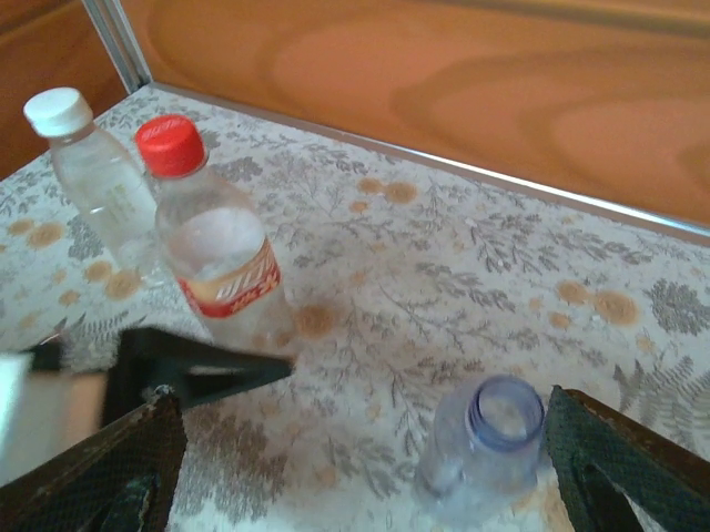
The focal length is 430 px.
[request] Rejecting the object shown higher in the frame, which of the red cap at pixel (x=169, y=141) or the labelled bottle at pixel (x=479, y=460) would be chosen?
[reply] the labelled bottle
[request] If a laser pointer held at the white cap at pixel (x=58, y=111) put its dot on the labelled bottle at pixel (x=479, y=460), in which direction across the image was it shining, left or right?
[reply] right
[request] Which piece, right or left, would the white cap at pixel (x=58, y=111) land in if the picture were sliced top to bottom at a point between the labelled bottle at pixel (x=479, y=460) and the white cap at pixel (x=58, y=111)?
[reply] left
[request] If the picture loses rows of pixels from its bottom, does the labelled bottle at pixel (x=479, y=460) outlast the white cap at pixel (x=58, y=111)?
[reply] no
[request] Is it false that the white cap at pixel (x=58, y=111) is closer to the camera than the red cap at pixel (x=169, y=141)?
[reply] yes
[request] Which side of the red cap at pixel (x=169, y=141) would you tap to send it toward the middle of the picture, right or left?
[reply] left
